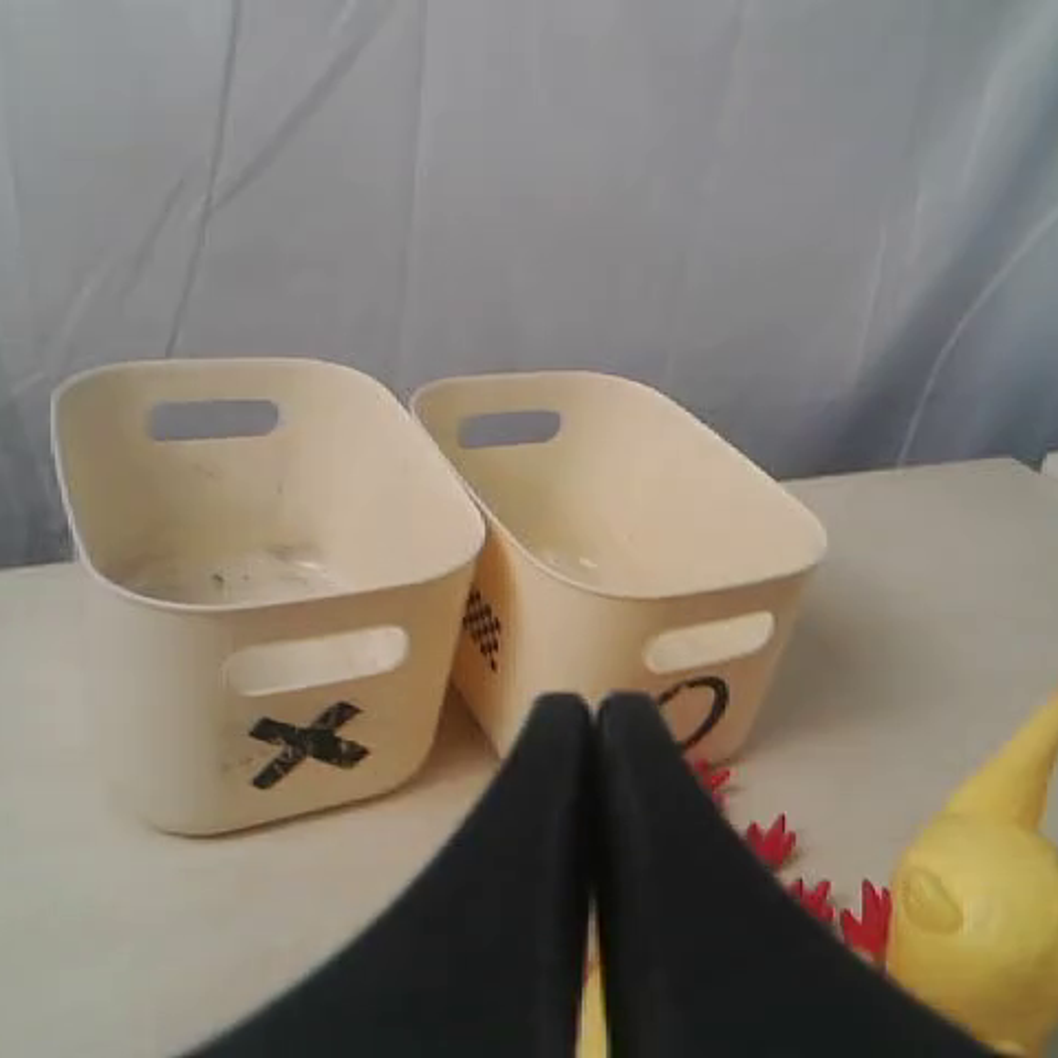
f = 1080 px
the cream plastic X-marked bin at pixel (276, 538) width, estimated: 16.7 centimetres
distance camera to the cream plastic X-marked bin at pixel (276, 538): 69.9 centimetres
